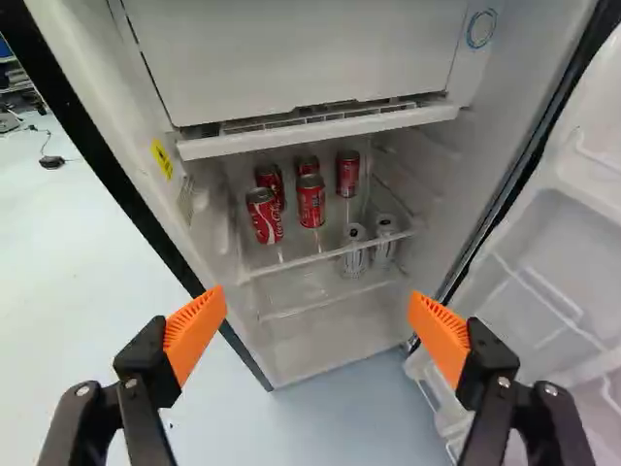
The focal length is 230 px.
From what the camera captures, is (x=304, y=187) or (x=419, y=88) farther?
(x=304, y=187)

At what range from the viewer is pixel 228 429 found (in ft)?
1.786

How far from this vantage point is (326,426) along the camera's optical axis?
549mm

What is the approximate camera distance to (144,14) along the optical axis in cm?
17.4

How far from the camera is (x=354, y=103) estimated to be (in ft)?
0.937

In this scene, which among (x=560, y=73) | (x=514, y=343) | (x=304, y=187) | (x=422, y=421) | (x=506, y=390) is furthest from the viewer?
(x=422, y=421)

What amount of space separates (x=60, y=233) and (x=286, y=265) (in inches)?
54.50

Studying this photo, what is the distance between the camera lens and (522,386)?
0.349 ft

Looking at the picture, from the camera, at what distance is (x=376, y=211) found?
26.59 inches

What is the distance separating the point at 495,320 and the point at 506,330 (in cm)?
1.7

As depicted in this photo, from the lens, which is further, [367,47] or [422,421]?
[422,421]

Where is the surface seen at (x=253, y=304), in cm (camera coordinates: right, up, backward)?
(-14.9, -13.6, -51.6)

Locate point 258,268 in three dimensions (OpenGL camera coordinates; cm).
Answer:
(-13.1, -5.3, -48.9)

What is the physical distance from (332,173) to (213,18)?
45.6 cm

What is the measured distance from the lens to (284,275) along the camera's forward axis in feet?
2.165

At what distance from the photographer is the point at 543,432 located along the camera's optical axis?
0.091 metres

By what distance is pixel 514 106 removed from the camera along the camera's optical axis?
0.273 m

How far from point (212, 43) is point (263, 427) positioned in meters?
0.708

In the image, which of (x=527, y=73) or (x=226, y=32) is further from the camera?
(x=527, y=73)

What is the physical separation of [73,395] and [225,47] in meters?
0.266

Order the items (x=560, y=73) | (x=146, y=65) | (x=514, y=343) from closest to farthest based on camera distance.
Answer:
1. (x=146, y=65)
2. (x=560, y=73)
3. (x=514, y=343)

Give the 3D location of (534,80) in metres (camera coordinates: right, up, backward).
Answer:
(0.236, 0.180, -0.247)

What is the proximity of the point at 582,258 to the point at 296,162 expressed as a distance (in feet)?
1.559
